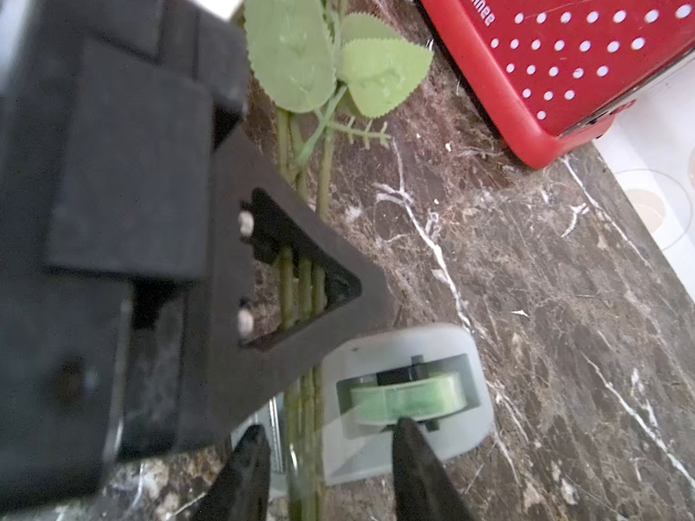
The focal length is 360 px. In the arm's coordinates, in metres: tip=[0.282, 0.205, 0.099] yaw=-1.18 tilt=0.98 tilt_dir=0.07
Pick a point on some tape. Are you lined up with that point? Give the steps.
Tape: at (428, 340)
Going straight down, the gripper lands at: (323, 438)
Offset right in the image ≈ 0.070 m
Offset up in the image ≈ 0.036 m
Image right, in the arm's axes = (cos(yaw), sin(yaw)) = (cos(-1.18), sin(-1.18)) = (0.381, -0.925)
Image up, in the arm's axes = (-sin(yaw), cos(yaw)) = (0.925, 0.381)
Move = offset right × image right + offset up × image up = 0.070 × (0.381, -0.925) + 0.036 × (0.925, 0.381) = (0.060, -0.051) m
Goal = tip + move = (0.282, 0.205) + (0.060, -0.051) = (0.342, 0.154) m
Length of the move = √(0.060² + (-0.051)²) = 0.079 m
Lined up (within 0.02 m)? 0.079 ≥ 0.02, so no
